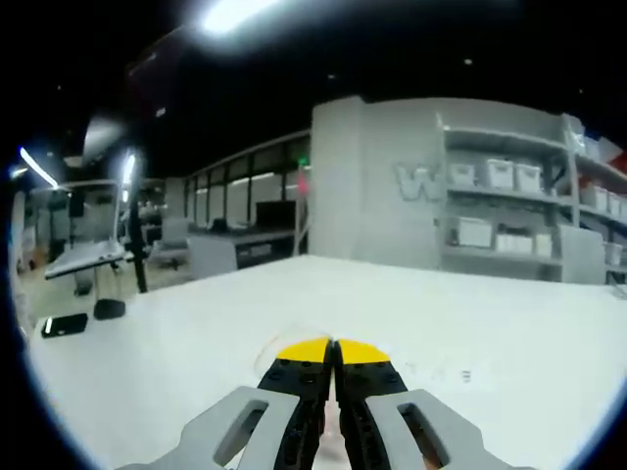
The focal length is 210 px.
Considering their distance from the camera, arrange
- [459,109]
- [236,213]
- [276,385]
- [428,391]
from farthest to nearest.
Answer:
[236,213] > [459,109] > [428,391] > [276,385]

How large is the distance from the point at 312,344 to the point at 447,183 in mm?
1885

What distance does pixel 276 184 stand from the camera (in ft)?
12.321

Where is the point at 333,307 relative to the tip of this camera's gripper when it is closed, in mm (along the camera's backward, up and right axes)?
(-324, -91, 3)

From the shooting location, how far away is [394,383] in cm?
6.2

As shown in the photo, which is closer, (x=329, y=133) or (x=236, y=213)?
(x=329, y=133)

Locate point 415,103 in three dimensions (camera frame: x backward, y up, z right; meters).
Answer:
(-2.117, 1.854, 1.173)

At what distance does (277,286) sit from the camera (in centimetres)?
58.1

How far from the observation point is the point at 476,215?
191.6 cm

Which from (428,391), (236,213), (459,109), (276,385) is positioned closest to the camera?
(276,385)

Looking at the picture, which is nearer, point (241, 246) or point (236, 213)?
point (241, 246)

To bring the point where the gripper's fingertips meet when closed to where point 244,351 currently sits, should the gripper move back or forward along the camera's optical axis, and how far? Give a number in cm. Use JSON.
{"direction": "forward", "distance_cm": 14.6}

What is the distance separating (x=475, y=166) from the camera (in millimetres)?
1579

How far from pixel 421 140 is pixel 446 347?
2569 millimetres

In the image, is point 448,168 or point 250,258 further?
point 250,258

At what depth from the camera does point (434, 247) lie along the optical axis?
43.35 inches

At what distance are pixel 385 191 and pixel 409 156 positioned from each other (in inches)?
21.69

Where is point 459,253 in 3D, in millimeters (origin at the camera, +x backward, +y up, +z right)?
(-1632, -95, 1217)

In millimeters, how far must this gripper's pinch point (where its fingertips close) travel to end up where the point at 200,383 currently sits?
222

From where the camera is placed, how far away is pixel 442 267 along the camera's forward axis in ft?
6.965

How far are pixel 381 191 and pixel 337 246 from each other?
0.892 m

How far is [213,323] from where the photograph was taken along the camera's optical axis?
1.115ft

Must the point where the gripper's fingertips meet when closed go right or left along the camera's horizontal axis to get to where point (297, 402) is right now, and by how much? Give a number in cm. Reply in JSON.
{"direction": "left", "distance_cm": 2.1}

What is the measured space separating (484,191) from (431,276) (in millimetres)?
1302

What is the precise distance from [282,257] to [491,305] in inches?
92.37

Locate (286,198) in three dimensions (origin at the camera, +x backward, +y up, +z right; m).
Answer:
(-3.688, 0.814, -0.744)

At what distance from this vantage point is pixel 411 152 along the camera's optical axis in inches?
88.25
